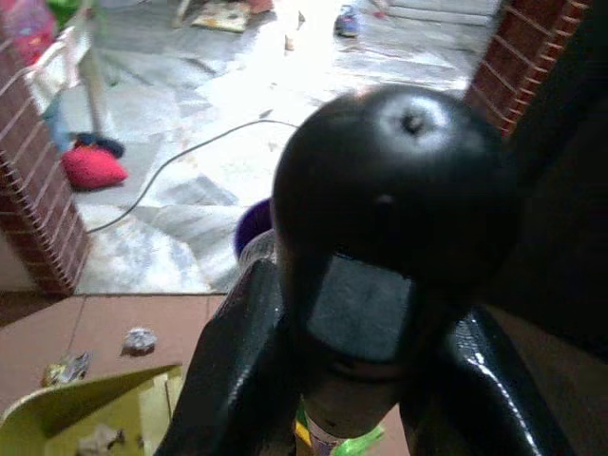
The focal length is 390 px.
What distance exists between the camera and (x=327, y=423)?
8.9cm

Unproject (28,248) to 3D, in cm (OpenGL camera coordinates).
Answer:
(-55.2, -4.6, -77.5)

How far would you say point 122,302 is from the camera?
0.911 metres

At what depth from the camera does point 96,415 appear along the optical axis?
0.677m

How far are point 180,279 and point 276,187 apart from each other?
97.4cm

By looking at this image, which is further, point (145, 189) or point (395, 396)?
point (145, 189)

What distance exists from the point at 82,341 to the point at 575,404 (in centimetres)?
110.2

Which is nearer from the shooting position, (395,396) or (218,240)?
(395,396)

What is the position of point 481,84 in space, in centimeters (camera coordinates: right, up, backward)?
(36.2, 29.0, -79.6)

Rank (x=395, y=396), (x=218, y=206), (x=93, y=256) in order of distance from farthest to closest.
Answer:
(x=218, y=206) → (x=93, y=256) → (x=395, y=396)

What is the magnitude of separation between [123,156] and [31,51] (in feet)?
1.544

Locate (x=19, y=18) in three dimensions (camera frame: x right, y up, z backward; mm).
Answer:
(-573, 416, -785)

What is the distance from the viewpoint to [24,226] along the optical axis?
729mm

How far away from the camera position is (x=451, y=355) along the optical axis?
0.062 metres

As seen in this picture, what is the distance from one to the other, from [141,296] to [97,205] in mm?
347

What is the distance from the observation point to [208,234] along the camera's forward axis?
3.578 ft

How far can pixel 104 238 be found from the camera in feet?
3.368

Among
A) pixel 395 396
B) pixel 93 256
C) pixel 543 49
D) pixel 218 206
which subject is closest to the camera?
pixel 395 396

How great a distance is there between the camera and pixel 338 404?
0.235 feet

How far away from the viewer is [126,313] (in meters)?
0.896

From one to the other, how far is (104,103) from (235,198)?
0.511m

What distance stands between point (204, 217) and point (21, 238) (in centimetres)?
46.2

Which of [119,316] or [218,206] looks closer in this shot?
[119,316]
